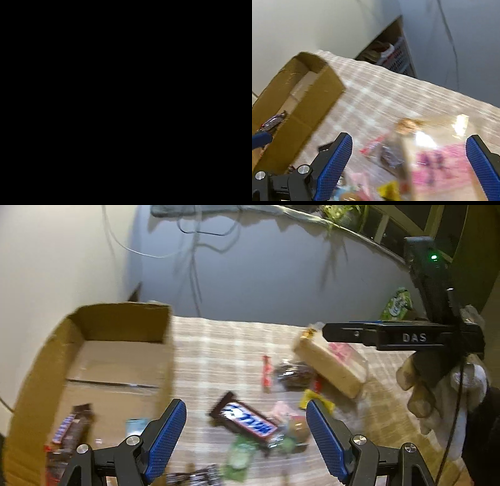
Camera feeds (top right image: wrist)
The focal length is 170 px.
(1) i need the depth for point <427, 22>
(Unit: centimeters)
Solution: 60.6
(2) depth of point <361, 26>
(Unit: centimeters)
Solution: 56.4
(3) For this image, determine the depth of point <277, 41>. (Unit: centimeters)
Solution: 38.0
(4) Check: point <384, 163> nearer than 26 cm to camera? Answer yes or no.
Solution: Yes.
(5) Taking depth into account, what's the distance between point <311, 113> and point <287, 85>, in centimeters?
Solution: 16.5
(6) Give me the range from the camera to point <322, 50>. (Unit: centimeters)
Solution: 49.7
